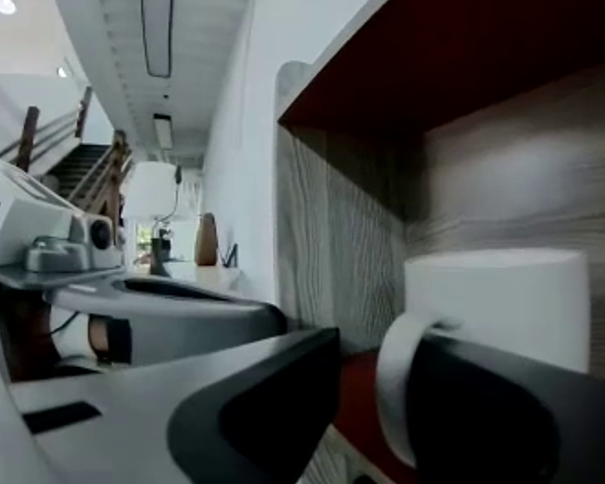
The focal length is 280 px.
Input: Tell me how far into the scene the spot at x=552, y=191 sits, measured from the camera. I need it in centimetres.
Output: about 12.9 centimetres
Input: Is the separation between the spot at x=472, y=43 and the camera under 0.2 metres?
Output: yep
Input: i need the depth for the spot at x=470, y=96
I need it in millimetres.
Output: about 154 millimetres
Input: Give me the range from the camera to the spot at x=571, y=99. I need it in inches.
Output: about 4.2 inches
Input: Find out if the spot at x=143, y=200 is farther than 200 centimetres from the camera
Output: nope
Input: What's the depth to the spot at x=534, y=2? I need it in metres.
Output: about 0.061 metres
